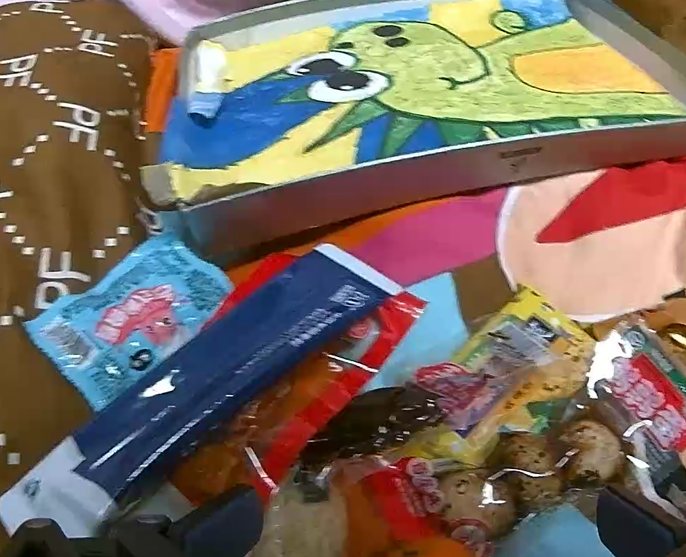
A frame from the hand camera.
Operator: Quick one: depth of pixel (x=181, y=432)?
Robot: About 15.9 cm from the camera.
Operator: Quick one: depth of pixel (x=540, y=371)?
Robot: About 21.3 cm from the camera.
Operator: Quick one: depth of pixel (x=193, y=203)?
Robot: About 23.3 cm from the camera.
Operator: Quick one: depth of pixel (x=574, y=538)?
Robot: About 15.6 cm from the camera.
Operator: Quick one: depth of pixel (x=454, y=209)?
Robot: About 26.6 cm from the camera.
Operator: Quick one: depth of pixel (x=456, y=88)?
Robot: About 33.8 cm from the camera.
